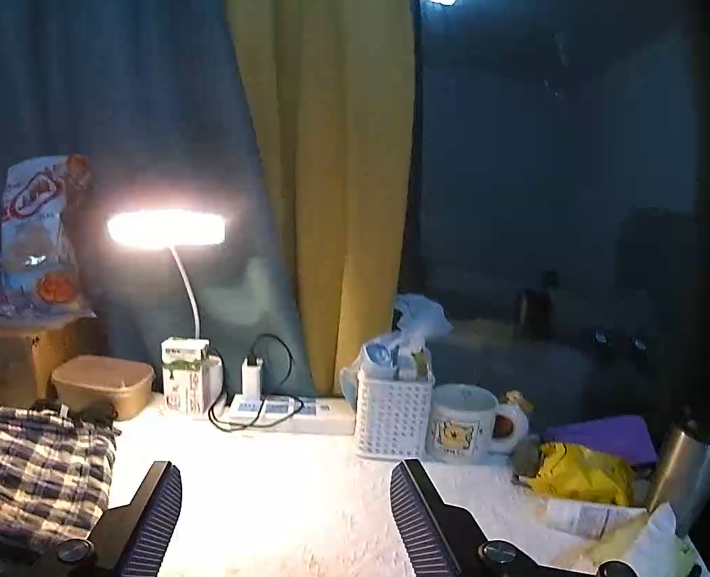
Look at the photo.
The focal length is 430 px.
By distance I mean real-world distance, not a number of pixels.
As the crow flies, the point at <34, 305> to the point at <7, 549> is 45 cm.
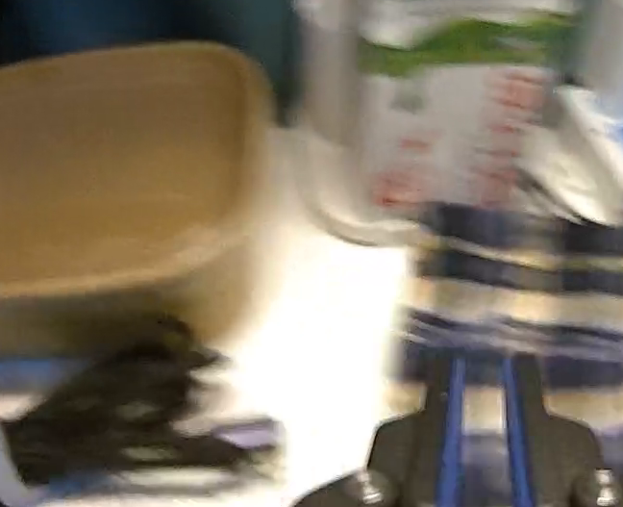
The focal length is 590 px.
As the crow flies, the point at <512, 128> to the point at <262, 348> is 12 cm.
